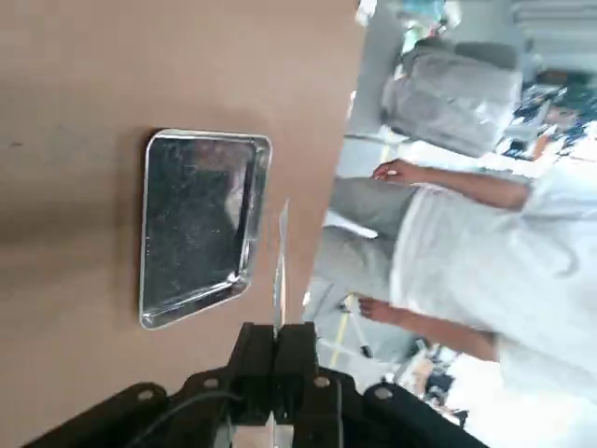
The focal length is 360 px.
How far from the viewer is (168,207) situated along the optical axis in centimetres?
45.8

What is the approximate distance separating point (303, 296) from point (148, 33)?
60.4 centimetres

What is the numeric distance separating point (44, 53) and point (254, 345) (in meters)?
0.334

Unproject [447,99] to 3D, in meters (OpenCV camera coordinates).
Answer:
(0.591, -0.521, 1.454)

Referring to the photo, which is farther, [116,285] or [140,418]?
[116,285]

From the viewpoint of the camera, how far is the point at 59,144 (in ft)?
1.108

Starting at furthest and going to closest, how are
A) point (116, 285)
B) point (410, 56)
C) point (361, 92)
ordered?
point (410, 56), point (361, 92), point (116, 285)

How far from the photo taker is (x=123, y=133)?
382 mm

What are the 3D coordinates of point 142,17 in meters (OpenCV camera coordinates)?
(-0.160, -0.211, 0.358)

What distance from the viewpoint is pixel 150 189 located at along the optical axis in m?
0.429

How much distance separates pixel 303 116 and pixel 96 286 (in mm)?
405

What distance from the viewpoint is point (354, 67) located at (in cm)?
68.3

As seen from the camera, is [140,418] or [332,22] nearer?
[140,418]

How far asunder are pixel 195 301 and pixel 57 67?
13.63 inches

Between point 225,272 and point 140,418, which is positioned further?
point 225,272

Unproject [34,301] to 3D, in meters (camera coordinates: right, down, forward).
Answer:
(-0.273, 0.076, 0.366)

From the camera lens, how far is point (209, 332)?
602 mm

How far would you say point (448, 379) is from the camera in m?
2.471

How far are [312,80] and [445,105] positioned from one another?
1.060 m

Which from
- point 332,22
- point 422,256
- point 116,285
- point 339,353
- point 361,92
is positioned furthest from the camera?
point 339,353

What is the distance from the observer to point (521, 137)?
5.020 metres

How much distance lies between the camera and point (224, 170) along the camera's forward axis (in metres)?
0.511

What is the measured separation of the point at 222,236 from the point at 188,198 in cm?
9.6
